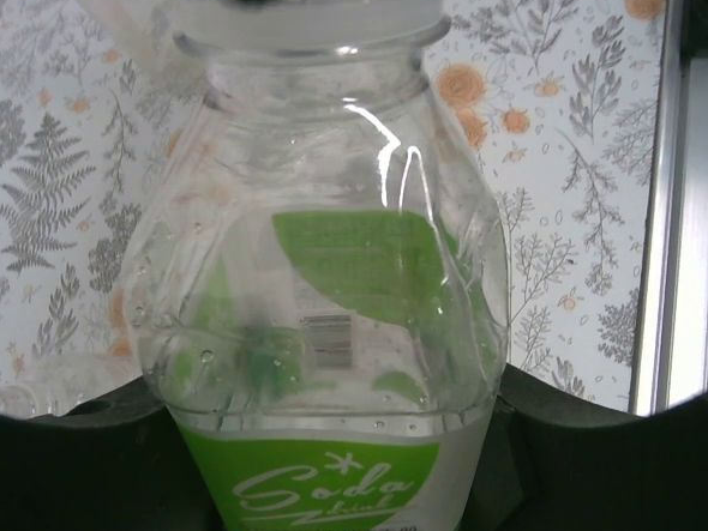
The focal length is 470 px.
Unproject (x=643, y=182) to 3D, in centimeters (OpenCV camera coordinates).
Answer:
(21.2, -6.1, 34.7)

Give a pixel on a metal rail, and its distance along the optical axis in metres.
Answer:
(679, 211), 0.339 metres

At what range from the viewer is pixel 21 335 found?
15.49 inches

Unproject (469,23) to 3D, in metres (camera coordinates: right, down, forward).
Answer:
(0.098, -0.206, 0.397)

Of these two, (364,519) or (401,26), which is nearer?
(364,519)

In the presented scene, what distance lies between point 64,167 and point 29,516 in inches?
18.38

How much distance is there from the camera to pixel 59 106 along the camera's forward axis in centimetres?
44.4

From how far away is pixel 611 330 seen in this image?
1.075 feet

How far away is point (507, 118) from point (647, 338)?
0.191m

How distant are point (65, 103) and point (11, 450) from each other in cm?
50.5

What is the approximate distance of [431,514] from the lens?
8.1 cm

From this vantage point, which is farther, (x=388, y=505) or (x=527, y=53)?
(x=527, y=53)

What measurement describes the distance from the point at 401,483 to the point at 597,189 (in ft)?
1.106

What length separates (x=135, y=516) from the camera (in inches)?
2.46

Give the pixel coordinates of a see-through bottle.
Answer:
(321, 272)

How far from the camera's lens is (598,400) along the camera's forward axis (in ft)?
1.046

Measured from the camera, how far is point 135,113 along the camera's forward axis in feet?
1.405

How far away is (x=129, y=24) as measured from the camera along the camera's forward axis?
337 mm
